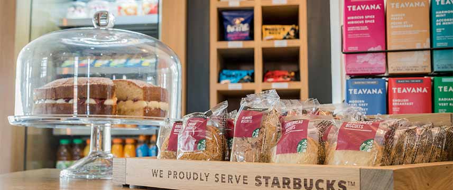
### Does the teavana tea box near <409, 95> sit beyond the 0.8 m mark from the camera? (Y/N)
Y.

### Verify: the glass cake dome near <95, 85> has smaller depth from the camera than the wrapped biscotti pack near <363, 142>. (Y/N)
N.

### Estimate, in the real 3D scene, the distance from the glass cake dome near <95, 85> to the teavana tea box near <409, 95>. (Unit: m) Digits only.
0.60

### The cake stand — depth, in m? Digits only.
1.21

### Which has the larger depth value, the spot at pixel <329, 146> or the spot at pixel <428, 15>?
spot at pixel <428, 15>

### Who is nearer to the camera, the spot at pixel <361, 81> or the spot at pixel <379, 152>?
spot at pixel <379, 152>

